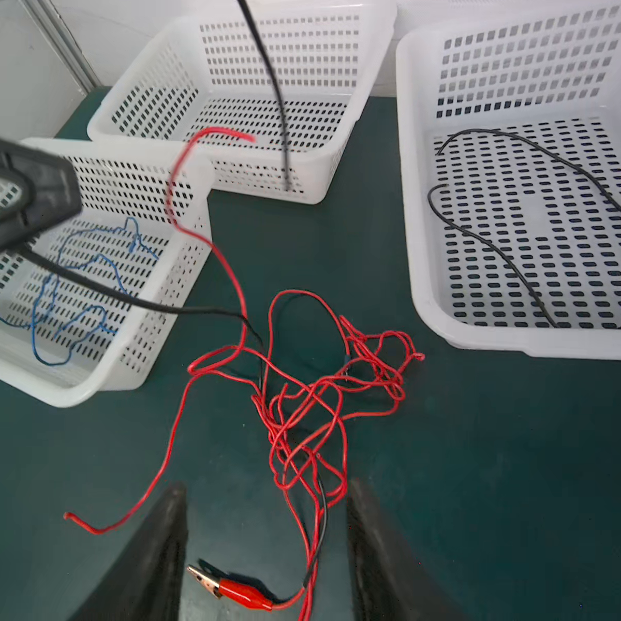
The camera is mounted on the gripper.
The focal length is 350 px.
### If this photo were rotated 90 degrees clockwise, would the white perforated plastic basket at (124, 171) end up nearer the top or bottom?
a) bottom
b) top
b

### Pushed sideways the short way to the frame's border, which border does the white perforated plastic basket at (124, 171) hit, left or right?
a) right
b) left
b

